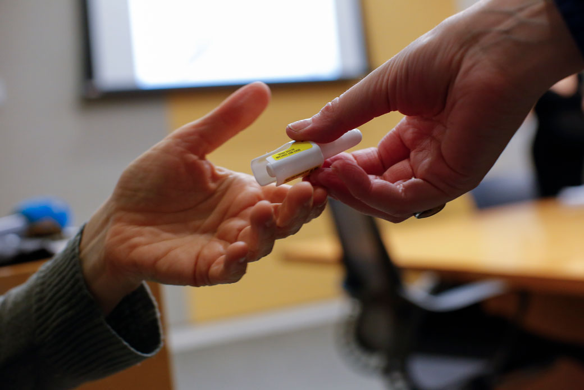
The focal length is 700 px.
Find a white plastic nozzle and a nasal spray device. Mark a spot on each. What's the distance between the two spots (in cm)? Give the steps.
White plastic nozzle: at (341, 143), depth ≈ 37.6 cm
Nasal spray device: at (300, 159), depth ≈ 35.7 cm
Gap across the image ≈ 2.5 cm
Depth gap = 37.6 − 35.7 = 1.9 cm
Distance = √(gap across the image² + depth gap²) = √(2.5² + 1.9²) = 3.1 cm
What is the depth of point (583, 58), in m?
0.314
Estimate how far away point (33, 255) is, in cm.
47.4
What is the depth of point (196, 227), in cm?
40.9
